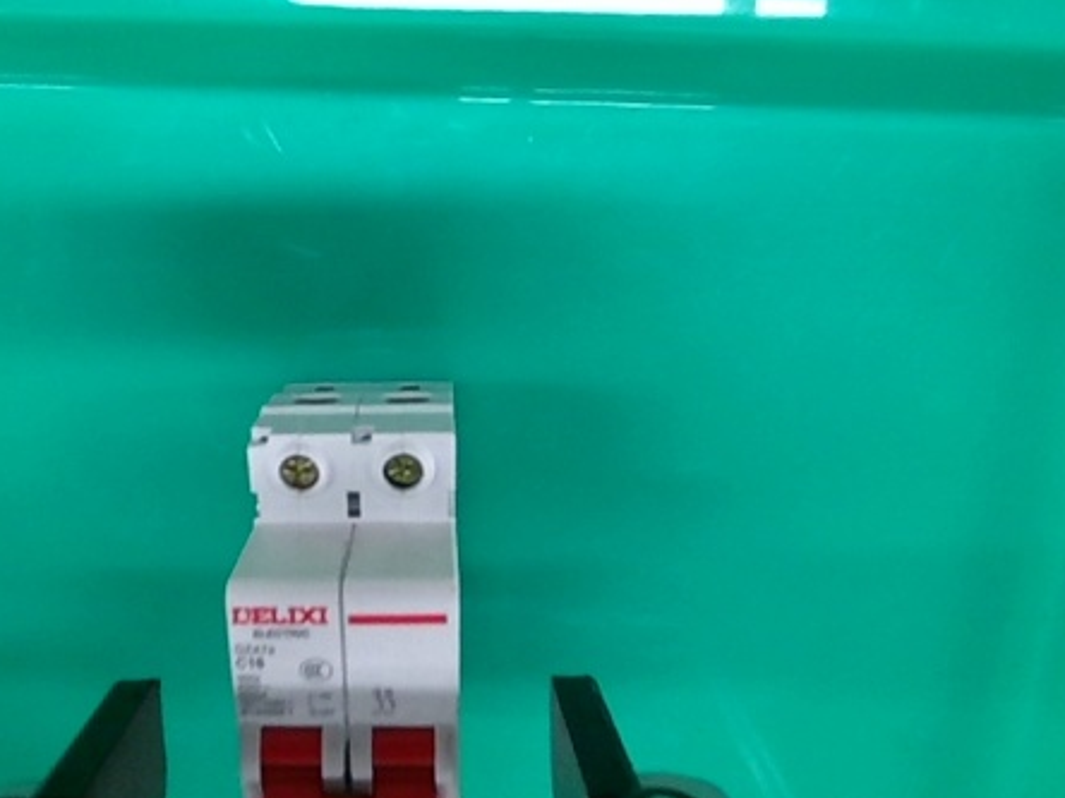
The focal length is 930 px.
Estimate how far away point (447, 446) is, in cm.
16.3
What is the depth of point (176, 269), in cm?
19.4
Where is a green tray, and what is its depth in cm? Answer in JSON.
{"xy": [780, 252], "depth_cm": 18.9}
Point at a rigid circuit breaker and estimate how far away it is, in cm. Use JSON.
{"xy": [344, 588], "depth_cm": 14.5}
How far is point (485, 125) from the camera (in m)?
0.184
